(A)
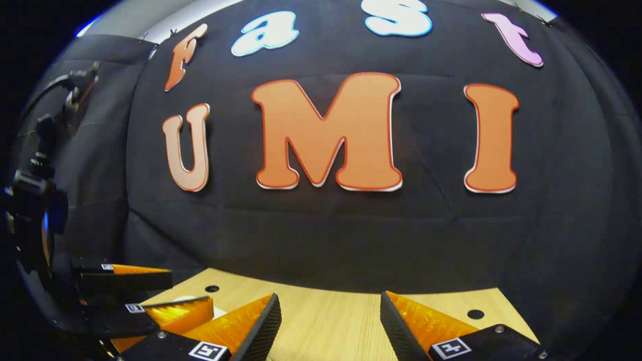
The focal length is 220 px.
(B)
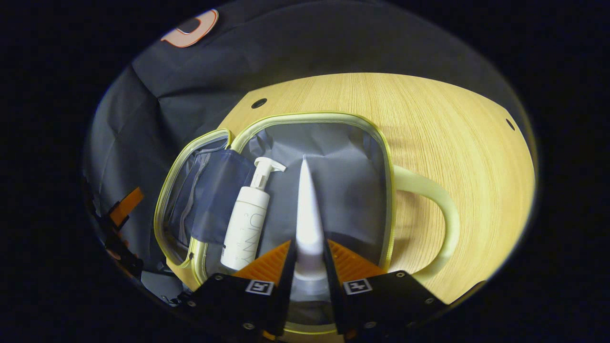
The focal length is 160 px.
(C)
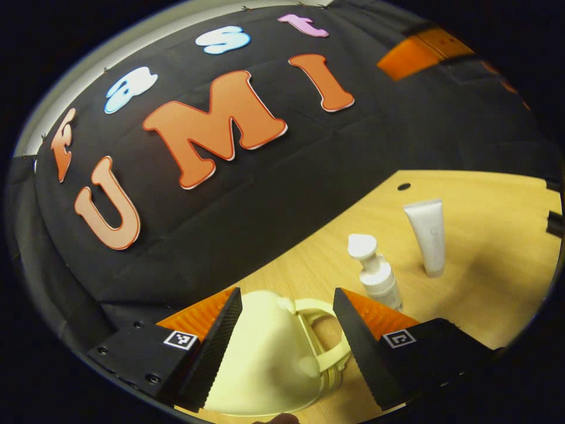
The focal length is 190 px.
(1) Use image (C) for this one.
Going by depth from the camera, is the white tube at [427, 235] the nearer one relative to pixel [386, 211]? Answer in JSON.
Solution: {"value": true}
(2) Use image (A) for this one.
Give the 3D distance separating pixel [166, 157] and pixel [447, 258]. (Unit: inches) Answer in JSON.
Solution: {"value_in": 37}
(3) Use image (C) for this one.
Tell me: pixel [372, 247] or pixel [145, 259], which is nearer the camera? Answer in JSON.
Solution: {"value": "pixel [372, 247]"}
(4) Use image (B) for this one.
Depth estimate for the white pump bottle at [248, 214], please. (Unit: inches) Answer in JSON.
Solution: {"value_in": 7}
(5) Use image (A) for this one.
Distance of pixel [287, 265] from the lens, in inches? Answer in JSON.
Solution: {"value_in": 24}
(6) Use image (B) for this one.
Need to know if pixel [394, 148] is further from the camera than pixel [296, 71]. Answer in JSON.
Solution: {"value": false}
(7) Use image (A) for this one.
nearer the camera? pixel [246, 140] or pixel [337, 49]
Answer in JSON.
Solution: {"value": "pixel [337, 49]"}
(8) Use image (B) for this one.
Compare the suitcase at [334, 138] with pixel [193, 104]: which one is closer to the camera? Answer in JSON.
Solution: {"value": "suitcase at [334, 138]"}
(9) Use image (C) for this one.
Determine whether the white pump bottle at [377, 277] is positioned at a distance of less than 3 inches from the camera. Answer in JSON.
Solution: {"value": false}
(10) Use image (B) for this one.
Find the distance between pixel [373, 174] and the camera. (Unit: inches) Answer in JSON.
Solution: {"value_in": 8}
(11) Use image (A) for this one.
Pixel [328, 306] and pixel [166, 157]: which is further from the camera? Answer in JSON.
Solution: {"value": "pixel [166, 157]"}
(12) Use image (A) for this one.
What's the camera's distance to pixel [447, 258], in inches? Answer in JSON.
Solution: {"value_in": 19}
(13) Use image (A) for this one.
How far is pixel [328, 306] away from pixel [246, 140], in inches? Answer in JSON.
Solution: {"value_in": 22}
